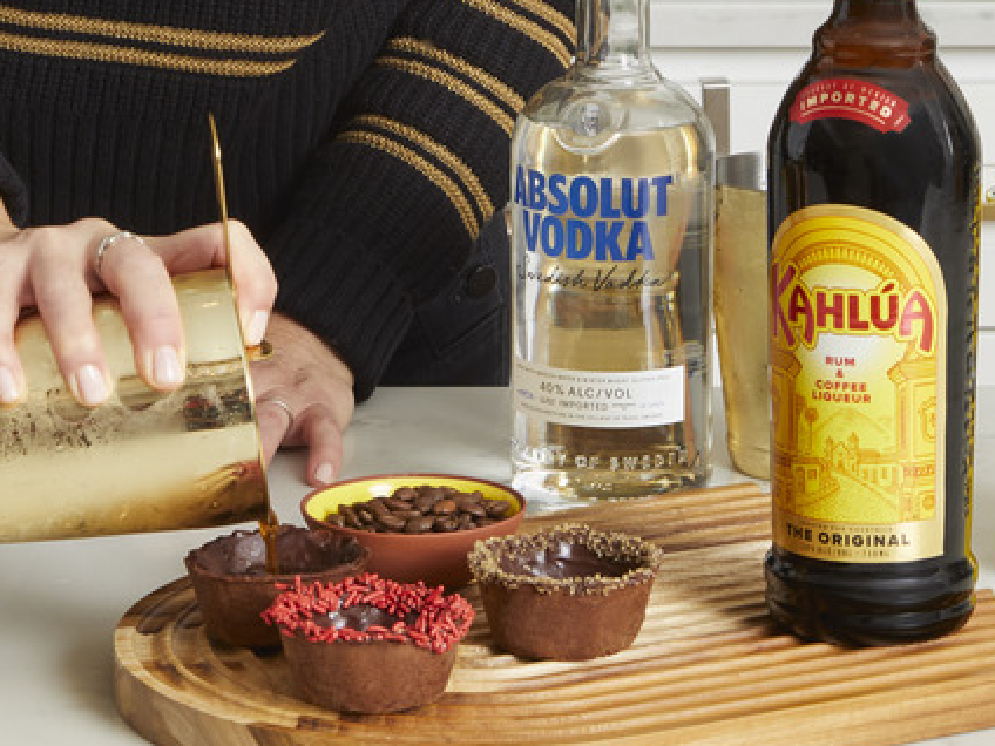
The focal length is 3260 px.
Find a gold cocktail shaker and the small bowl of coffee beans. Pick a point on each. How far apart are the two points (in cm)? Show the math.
Gold cocktail shaker: pixel (24, 453), depth ~ 121.7 cm
Small bowl of coffee beans: pixel (416, 521), depth ~ 129.8 cm
Gap across the image ~ 14.6 cm
Depth gap = 129.8 - 121.7 = 8.1 cm
Distance = sqrt(gap across the image**2 + depth gap**2) = sqrt(14.6**2 + 8.1**2) = 16.7 cm
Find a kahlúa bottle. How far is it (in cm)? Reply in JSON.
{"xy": [871, 301], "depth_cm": 120.9}
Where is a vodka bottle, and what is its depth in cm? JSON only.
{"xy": [608, 252], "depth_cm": 141.0}
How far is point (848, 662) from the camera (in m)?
1.223
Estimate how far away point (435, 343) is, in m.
1.837
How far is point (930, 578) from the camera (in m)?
1.240
